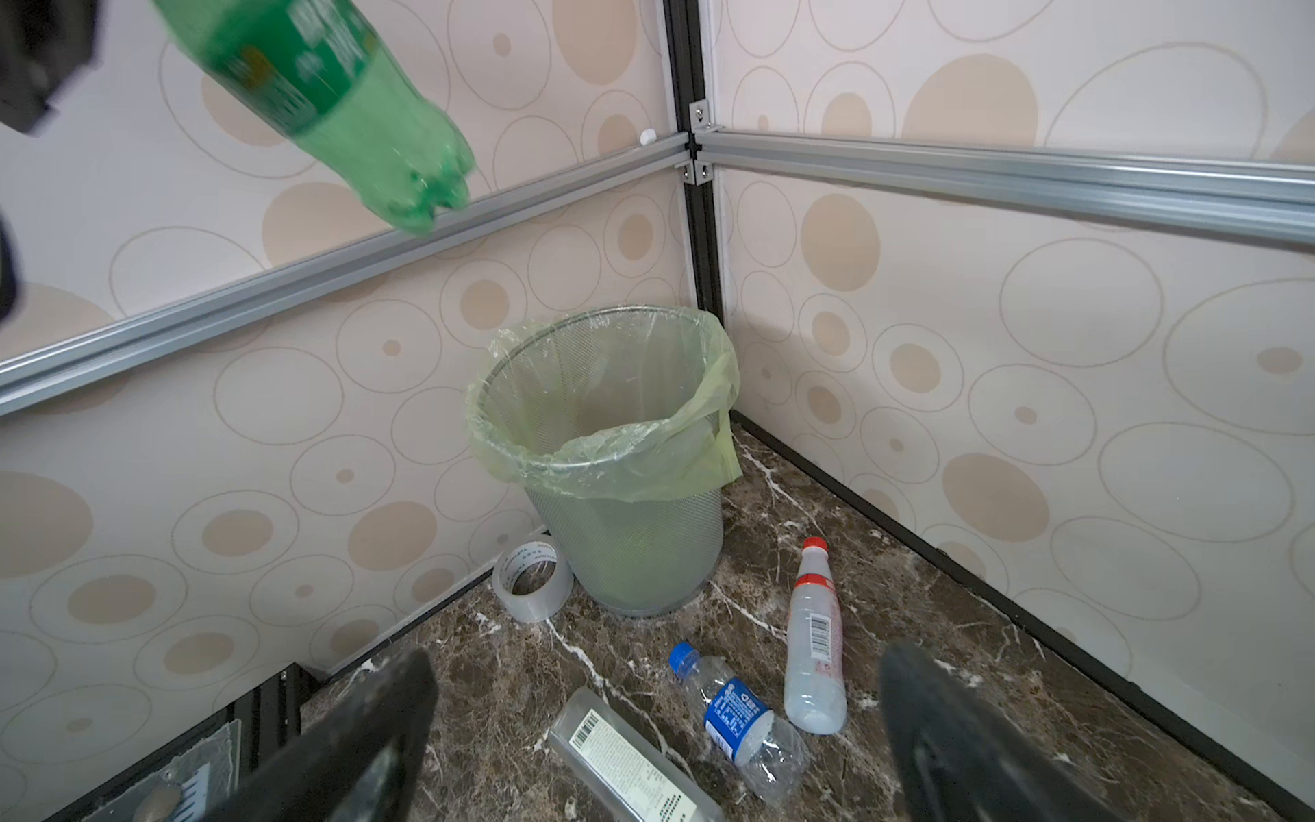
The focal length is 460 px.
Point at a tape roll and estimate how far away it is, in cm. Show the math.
Pixel: (531, 606)
Endpoints: (512, 548), (554, 614)
Apparent size = sqrt((554 - 512)^2 + (614 - 548)^2) = 78 px
True size ≈ 10.2 cm
Distance from the camera = focal length * true size / apparent size = 460 * 10.2 / 78 = 60.2 cm
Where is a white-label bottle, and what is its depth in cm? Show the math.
Pixel: (815, 677)
Endpoints: (815, 537), (815, 733)
Apparent size = 733 - 537 = 196 px
True size ≈ 20.3 cm
Distance from the camera = focal length * true size / apparent size = 460 * 20.3 / 196 = 47.6 cm
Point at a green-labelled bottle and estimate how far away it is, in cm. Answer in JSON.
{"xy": [298, 58], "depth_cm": 17.8}
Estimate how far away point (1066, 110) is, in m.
0.321
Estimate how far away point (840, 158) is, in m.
0.446
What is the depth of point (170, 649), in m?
0.514
